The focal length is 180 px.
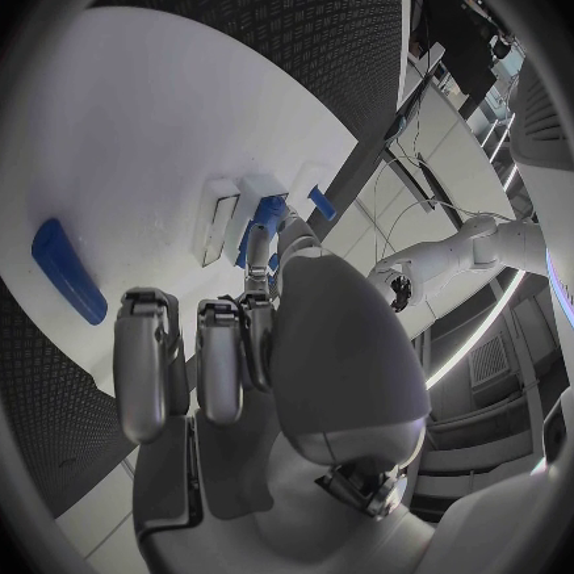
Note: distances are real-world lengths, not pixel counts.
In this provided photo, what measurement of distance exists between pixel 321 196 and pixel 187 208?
0.182 m

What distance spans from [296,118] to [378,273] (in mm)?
322

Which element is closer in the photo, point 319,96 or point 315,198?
point 319,96

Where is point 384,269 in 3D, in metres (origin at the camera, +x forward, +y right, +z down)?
(0.352, 0.213, -0.029)

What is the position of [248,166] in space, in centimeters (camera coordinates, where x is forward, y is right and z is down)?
(10.9, -2.6, -6.7)

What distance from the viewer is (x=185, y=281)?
0.140 m

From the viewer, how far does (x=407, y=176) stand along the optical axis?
0.686 m

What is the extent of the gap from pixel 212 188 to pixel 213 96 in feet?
0.138

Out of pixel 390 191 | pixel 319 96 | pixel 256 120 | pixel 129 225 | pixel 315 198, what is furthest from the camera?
pixel 390 191

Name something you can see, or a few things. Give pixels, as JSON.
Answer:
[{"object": "bar", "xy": [68, 271]}]

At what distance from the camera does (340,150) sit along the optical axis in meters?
0.221

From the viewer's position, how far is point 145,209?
67 millimetres

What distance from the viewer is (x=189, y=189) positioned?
84 millimetres

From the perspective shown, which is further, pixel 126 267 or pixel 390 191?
pixel 390 191

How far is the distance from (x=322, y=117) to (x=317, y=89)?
0.028 meters

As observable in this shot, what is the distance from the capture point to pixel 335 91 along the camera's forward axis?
0.117 m

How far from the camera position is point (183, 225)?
9.7 centimetres

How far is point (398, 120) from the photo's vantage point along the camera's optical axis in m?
0.388
